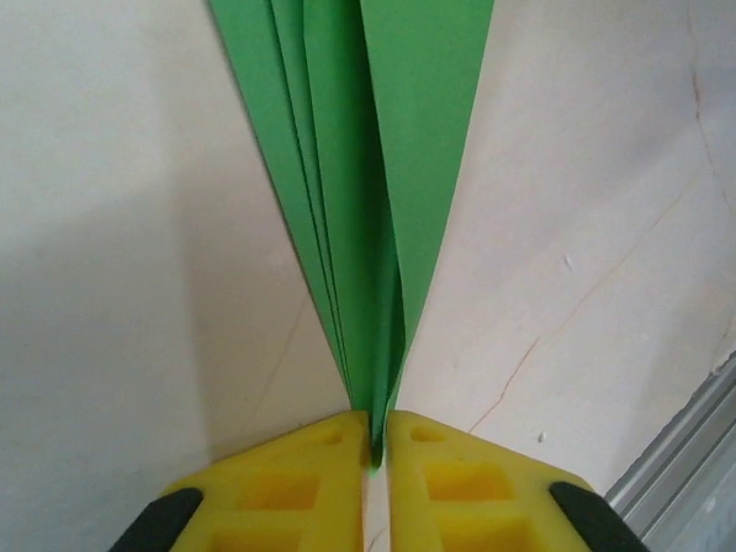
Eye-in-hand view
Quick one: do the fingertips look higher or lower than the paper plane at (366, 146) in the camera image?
lower
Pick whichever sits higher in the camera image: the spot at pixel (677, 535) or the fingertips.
the fingertips
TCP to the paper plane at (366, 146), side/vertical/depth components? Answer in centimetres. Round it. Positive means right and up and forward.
[+0, +6, +0]
